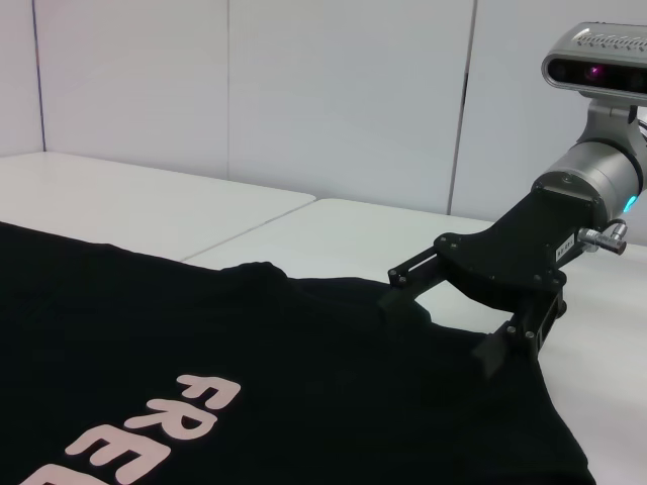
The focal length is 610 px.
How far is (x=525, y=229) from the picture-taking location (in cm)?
40.0

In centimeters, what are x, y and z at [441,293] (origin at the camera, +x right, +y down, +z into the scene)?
(11.9, 4.5, 58.5)

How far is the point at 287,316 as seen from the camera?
499 mm

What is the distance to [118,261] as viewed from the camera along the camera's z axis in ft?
1.99

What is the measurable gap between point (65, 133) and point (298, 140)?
0.42m

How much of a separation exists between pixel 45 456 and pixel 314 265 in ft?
1.15

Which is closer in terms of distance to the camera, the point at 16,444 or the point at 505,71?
the point at 16,444

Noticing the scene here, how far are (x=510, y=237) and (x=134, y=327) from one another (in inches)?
11.17

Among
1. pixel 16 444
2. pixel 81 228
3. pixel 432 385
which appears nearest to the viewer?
pixel 16 444

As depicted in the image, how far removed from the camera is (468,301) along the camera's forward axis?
0.57m

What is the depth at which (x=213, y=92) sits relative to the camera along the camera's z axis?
944 millimetres

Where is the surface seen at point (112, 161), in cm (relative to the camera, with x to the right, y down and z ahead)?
(-34.3, -14.3, 104.4)

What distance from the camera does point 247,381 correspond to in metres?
0.41

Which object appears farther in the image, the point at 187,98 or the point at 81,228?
the point at 187,98

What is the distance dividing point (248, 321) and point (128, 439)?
0.16 metres

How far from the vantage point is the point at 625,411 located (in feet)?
1.33

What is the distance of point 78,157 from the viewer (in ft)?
3.46

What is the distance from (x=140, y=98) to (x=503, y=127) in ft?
1.85

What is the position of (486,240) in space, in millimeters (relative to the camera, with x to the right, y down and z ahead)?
(110, -3, 398)

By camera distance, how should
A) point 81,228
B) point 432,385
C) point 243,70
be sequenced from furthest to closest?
point 243,70
point 81,228
point 432,385

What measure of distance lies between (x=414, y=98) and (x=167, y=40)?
1.290 ft

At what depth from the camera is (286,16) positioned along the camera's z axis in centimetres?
86.5
